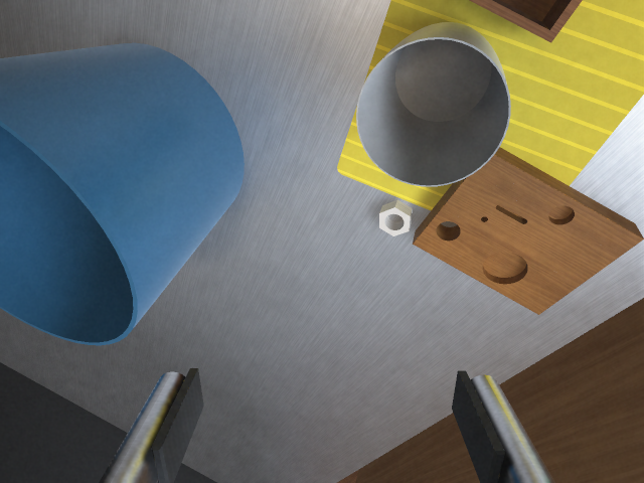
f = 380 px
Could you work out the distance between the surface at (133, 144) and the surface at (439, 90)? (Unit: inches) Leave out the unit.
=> 10.0
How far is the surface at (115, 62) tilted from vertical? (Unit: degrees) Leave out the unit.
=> 5
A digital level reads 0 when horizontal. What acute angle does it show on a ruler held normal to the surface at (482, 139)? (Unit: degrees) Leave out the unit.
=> 2
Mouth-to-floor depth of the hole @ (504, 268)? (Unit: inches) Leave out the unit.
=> 0.4
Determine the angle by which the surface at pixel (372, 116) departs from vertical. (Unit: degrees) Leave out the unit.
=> 1
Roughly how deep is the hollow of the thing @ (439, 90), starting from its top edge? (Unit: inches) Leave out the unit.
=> 4.5
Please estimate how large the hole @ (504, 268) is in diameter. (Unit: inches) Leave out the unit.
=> 1.6
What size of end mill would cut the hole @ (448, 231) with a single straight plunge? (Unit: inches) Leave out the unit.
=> 0.9
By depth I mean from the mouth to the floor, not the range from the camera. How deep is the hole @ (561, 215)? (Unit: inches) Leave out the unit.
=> 0.4
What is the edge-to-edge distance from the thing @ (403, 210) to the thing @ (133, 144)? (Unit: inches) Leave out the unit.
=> 6.5
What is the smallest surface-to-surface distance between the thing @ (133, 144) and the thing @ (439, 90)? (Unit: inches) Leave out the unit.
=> 6.4
